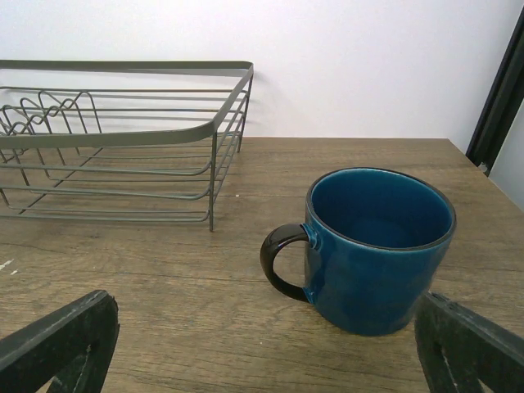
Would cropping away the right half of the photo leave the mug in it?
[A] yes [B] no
B
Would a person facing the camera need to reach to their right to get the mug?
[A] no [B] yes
A
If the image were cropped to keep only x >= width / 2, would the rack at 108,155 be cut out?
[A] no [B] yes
B
